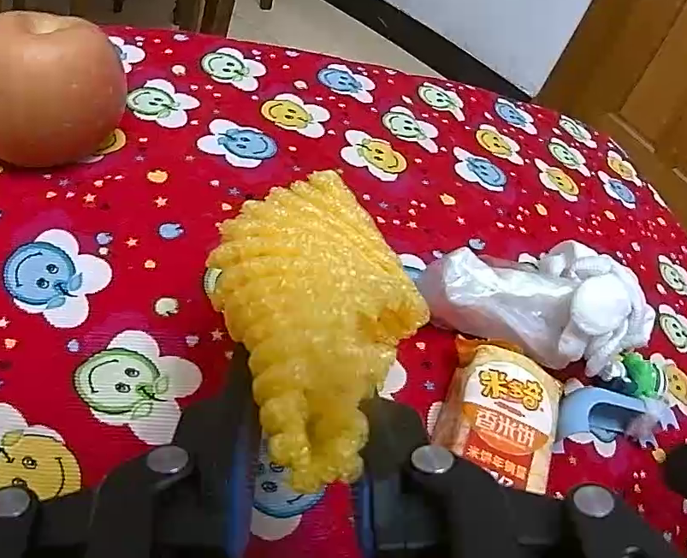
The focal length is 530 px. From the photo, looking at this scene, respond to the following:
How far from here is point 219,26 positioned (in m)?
1.356

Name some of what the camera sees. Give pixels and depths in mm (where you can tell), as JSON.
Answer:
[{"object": "apple", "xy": [40, 86], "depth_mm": 164}, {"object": "bag", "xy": [535, 301], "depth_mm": 195}, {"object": "packet", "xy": [501, 412], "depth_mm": 167}, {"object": "yellow foam fruit net", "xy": [314, 308]}]

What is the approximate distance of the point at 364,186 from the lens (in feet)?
0.833

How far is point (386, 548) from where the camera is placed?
0.070m

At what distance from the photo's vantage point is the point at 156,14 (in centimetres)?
140.3

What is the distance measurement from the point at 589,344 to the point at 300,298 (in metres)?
0.138

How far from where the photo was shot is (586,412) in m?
0.186

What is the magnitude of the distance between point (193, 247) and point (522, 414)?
0.438 ft

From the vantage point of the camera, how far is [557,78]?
4.881 feet

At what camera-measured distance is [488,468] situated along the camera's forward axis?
15.3cm

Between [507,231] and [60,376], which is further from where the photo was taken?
[507,231]

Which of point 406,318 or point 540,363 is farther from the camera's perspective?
point 540,363

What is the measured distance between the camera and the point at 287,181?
0.776ft

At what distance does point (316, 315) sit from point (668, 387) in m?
0.225

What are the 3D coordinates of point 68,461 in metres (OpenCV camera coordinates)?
(-0.076, 0.054, 0.128)

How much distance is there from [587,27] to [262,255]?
5.332 ft

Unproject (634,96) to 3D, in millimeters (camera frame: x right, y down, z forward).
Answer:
(1022, -601, 1546)

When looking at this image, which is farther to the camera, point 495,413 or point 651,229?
point 651,229
